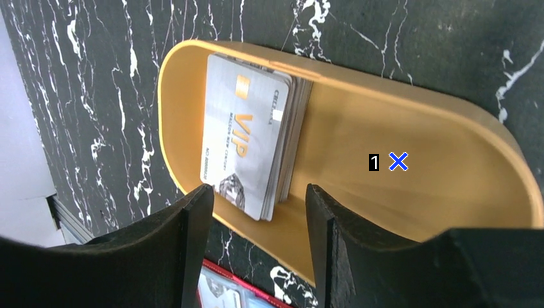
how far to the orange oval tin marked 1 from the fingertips 2.9 inches.
